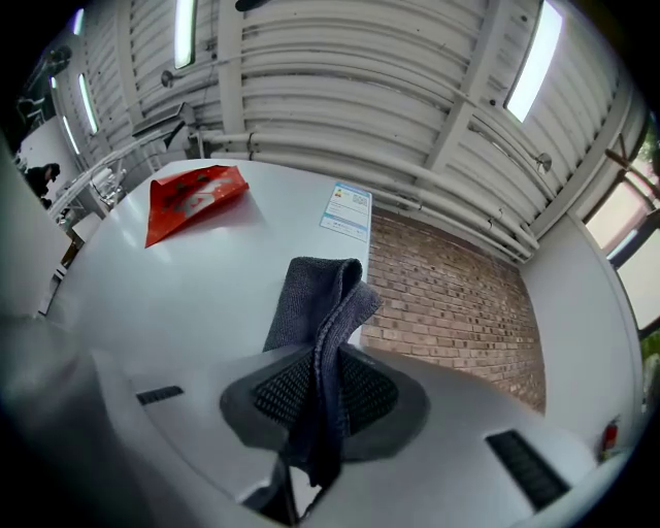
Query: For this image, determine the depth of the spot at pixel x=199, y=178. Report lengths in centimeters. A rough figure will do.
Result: Close to 19 centimeters.
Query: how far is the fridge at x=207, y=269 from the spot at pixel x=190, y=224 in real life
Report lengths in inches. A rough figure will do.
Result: The distance is about 3 inches.
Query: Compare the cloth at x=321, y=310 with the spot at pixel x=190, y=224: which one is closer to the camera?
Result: I'd say the cloth at x=321, y=310.
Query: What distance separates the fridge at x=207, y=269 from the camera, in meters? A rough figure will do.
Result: It's roughly 0.13 meters from the lens.
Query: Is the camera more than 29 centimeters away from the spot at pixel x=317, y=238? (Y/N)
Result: N
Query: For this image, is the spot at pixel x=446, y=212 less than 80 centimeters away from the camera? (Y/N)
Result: N
